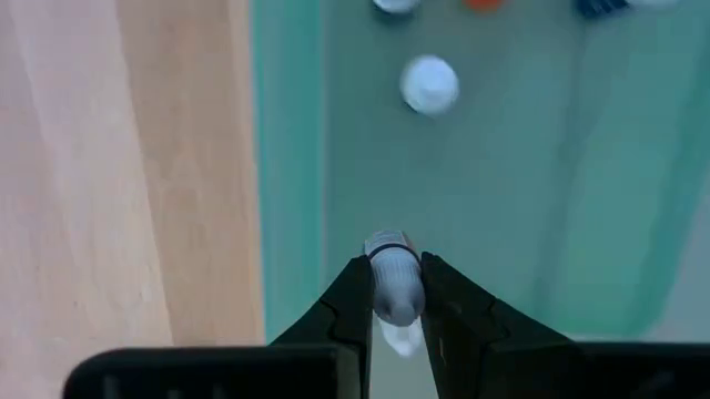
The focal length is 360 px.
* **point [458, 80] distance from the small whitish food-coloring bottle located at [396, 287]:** 100 millimetres
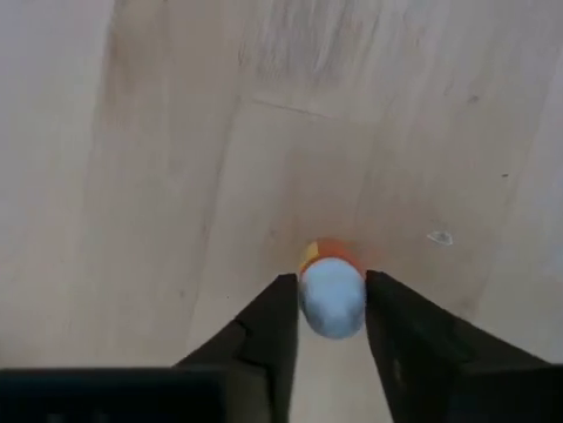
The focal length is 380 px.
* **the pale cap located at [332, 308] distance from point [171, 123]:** 82 millimetres
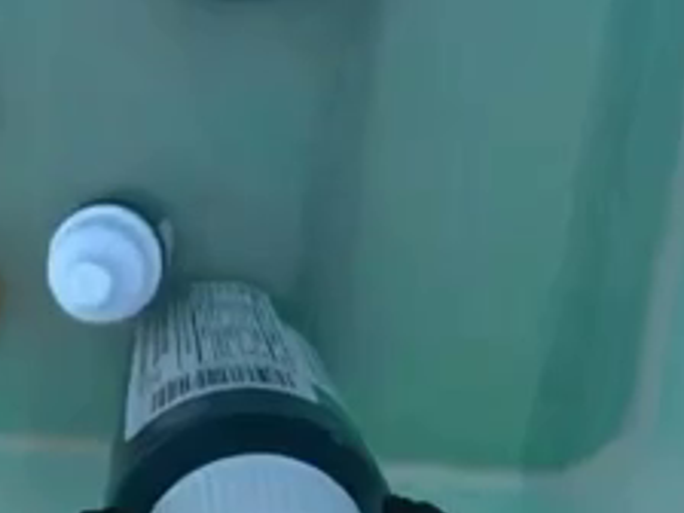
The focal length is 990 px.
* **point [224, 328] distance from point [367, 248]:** 50 millimetres
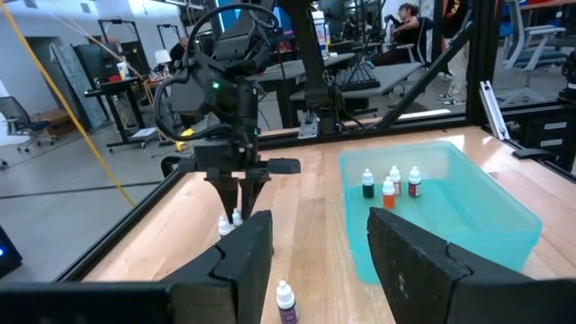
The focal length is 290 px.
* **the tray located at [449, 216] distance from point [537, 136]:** 488 millimetres
